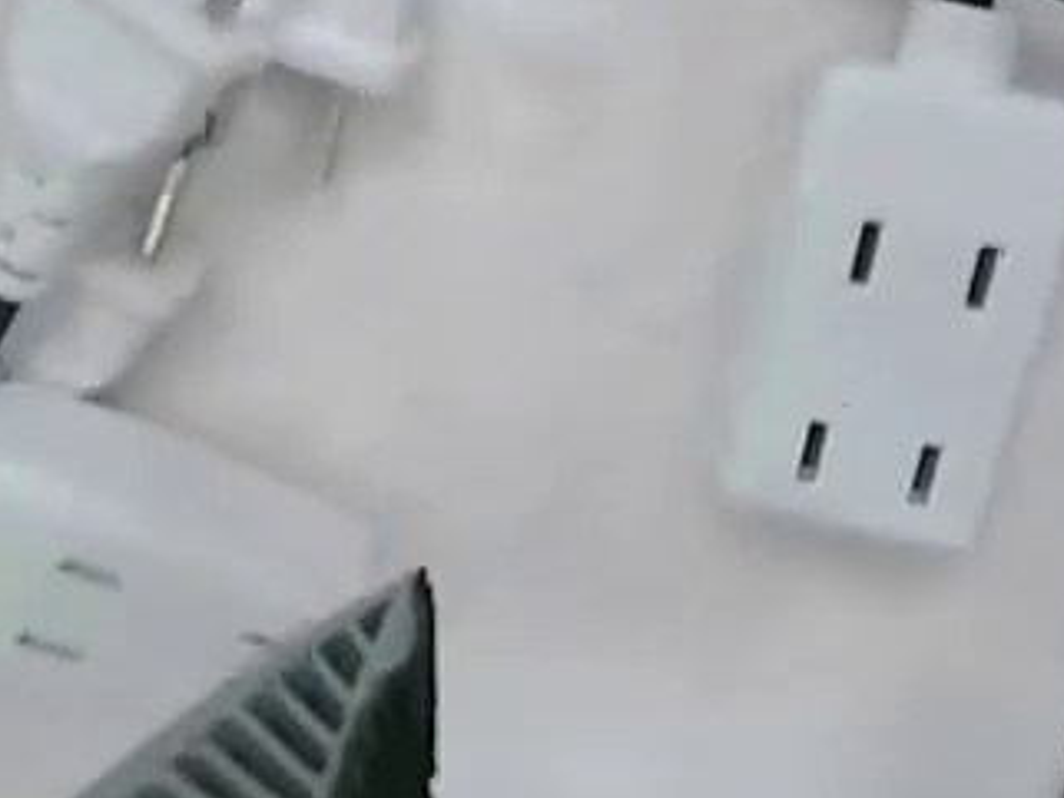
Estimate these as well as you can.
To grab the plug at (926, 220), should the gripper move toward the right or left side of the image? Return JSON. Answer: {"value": "right"}
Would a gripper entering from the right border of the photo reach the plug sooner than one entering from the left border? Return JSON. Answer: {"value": "yes"}
